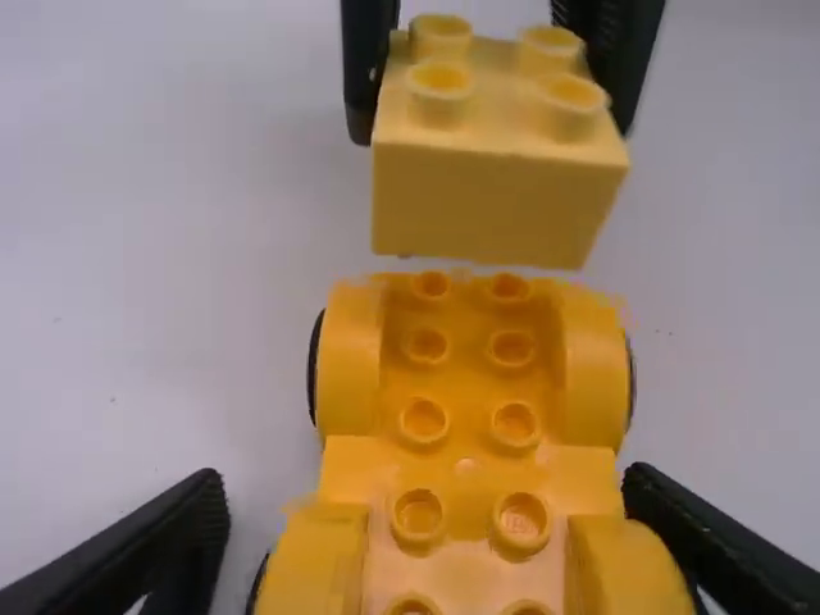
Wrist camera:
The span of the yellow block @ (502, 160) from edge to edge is 1.2 inches.
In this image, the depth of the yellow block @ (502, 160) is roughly 2.3 inches.
